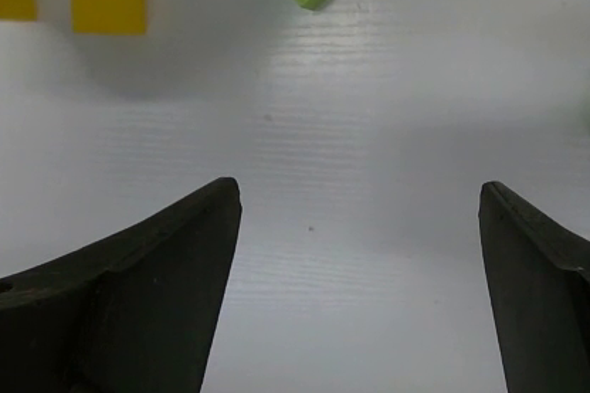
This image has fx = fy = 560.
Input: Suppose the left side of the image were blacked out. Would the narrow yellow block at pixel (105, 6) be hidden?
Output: Yes
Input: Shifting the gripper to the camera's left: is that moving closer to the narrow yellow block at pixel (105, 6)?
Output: Yes
